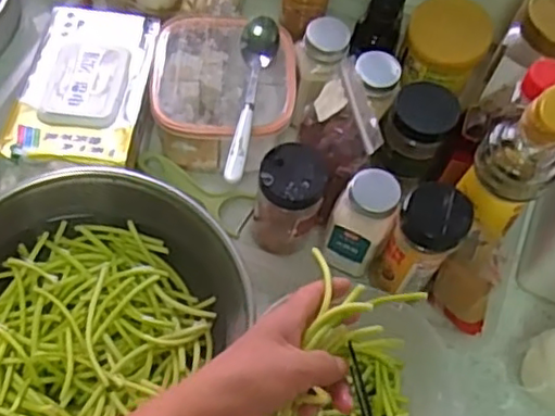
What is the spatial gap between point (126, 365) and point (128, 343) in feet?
0.064

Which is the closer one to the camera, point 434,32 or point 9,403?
point 9,403

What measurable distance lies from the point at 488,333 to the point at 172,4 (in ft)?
1.454

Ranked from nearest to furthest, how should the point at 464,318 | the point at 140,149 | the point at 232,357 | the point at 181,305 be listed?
the point at 232,357 < the point at 181,305 < the point at 464,318 < the point at 140,149

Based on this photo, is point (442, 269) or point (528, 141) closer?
point (528, 141)

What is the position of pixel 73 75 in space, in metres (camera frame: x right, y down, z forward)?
(-0.191, -0.123, 0.625)

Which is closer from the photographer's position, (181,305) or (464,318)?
(181,305)

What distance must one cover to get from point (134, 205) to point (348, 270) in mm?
215

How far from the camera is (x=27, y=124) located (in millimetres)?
591

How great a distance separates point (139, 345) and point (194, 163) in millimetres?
217

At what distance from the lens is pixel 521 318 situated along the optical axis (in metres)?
0.661

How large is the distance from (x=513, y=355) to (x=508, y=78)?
249 mm

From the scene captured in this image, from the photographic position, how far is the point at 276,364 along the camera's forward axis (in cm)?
40.9

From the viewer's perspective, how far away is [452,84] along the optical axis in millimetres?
679

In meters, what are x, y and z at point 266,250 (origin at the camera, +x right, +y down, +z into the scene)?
(-0.012, 0.042, 0.668)

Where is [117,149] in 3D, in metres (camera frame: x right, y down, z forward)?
(-0.138, -0.050, 0.580)

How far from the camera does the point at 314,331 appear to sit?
45.6 centimetres

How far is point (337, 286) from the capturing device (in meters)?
0.493

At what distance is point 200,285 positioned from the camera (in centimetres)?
55.9

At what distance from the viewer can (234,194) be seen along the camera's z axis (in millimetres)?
687

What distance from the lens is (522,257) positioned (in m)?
0.682

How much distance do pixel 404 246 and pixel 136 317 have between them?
0.231 m

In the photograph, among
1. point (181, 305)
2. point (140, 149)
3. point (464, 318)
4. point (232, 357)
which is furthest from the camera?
point (140, 149)
